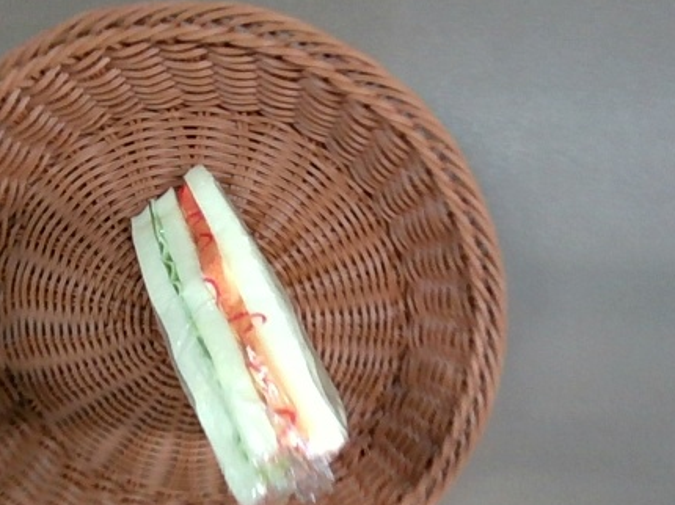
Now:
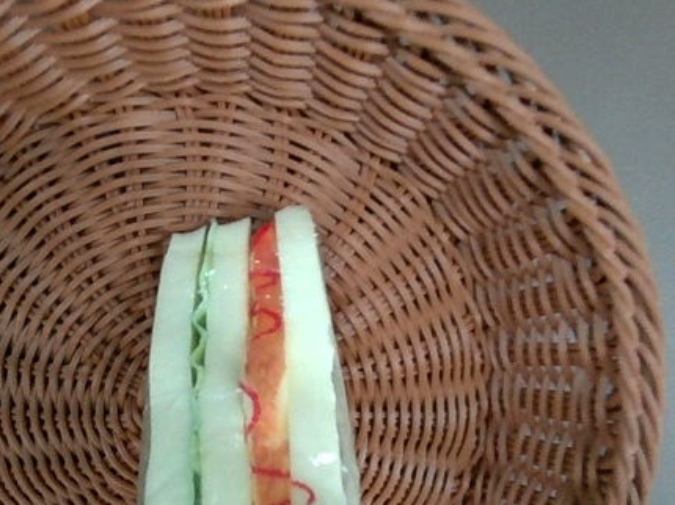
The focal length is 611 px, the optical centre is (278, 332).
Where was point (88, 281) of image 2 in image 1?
[97, 268]
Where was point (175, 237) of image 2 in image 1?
[133, 219]
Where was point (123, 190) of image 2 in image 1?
[94, 203]
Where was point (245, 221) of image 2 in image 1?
[170, 191]
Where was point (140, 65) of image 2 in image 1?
[70, 122]
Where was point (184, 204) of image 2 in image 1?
[134, 196]
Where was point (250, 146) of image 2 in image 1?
[160, 141]
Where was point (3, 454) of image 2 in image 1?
[94, 397]
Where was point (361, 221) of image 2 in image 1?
[251, 158]
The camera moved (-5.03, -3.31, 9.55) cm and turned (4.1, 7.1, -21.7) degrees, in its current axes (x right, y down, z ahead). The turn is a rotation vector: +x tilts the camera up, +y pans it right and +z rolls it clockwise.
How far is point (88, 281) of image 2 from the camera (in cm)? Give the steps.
Match in image 1: (97, 268)
Lens distortion: small
With the camera's turn undone = (97, 268) rotated by (-4.1, -7.1, 21.7) degrees = (45, 230)
Shift in y = 230 - 281 = -51 px
Pixels from centre = 230 - 332 = -102 px
Depth = (focal length × move down - pixels from centre × move ahead) / shift = (611 × (-3.31) - (-102) × 9.55) / (-51) = (-2022.41 - (-974.1)) / (-51) = -1048.31 / (-51) = 20.6 cm
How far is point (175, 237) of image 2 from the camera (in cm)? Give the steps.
Match in image 1: (133, 219)
Lens distortion: small
With the camera's turn undone = (133, 219) rotated by (-4.1, -7.1, 21.7) degrees = (100, 199)
Shift in x = 100 - 175 = -75 px
Pixels from centre = 100 - 278 = -178 px
Depth = (focal length × move right - pixels from centre × move ahead) / shift = (611 × (-5.03) - (-178) × 9.55) / (-75) = (-3073.33 - (-1699.9)) / (-75) = -1373.43 / (-75) = 18.3 cm
